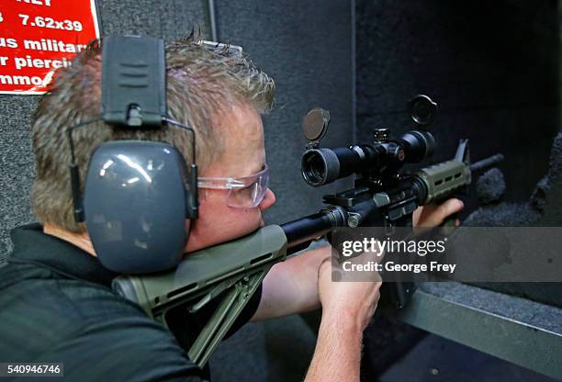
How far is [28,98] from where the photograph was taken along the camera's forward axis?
71cm

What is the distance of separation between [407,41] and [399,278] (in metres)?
0.83

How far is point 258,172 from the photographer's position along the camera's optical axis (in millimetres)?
575

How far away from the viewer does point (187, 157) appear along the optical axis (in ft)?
1.57

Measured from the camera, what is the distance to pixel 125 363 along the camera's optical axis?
1.30ft

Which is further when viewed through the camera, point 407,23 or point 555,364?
point 407,23

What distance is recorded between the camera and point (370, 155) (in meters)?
0.74

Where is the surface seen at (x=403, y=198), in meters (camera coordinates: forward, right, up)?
(0.82, 0.27, -0.02)

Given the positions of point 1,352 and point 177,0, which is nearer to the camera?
point 1,352

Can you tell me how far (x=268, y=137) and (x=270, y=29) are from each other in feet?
0.94

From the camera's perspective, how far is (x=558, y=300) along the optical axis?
783 millimetres

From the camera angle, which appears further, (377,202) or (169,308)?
(377,202)

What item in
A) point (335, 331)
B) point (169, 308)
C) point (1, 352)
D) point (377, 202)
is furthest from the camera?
point (377, 202)

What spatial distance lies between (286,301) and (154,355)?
465 mm

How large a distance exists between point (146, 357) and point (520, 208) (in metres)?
0.85

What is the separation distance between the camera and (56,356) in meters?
0.39

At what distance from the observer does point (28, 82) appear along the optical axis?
698 mm

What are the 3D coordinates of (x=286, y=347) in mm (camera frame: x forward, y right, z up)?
(1211, 16, -502)

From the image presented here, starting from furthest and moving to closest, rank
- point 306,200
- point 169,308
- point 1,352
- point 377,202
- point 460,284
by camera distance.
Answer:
point 306,200 > point 460,284 > point 377,202 > point 169,308 > point 1,352

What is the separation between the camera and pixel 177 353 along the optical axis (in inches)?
17.2

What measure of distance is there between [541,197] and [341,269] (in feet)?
1.57

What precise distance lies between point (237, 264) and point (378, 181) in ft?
1.23

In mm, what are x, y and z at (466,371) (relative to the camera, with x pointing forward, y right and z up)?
(1344, 662, -642)
